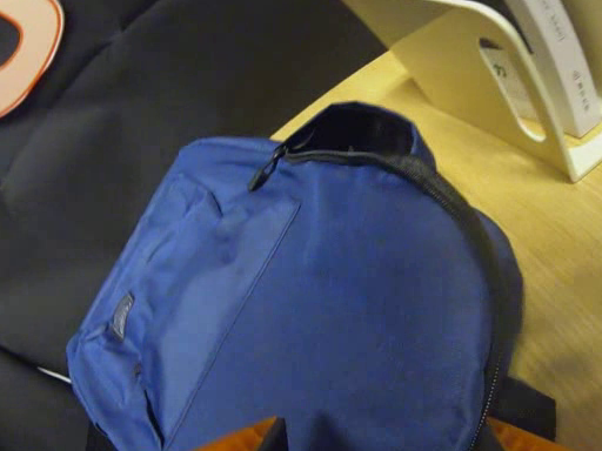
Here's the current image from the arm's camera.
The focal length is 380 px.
How far off is the spot at pixel (329,53) from whoever took this picture?
[A] 24 centimetres [B] 41 centimetres [C] 69 centimetres [D] 14 centimetres
B

Compute the norm of the vector from the spot at pixel (212,46) to the spot at pixel (271,39).
[A] 26 centimetres [B] 6 centimetres [C] 16 centimetres [D] 10 centimetres
B

Report the point-to-point distance between the spot at pixel (64,239) and the spot at pixel (198,101).
[A] 50 centimetres [B] 24 centimetres
B

Compute the depth of the spot at pixel (129,140) in camera coordinates.
[A] 37 centimetres [B] 20 centimetres
A

what is distance between the spot at pixel (129,140) and the spot at pixel (329,53)
[A] 44 centimetres [B] 25 centimetres
B

Checking: how far is the spot at pixel (93,136) from my camera right now?
[A] 22 centimetres [B] 34 centimetres
B

how far away is the spot at pixel (64,239) from the camera in this shot
[A] 163 centimetres [B] 81 centimetres [C] 40 centimetres
C

Depth of the spot at pixel (271,39) from the viewer?
[A] 36 centimetres [B] 73 centimetres
A

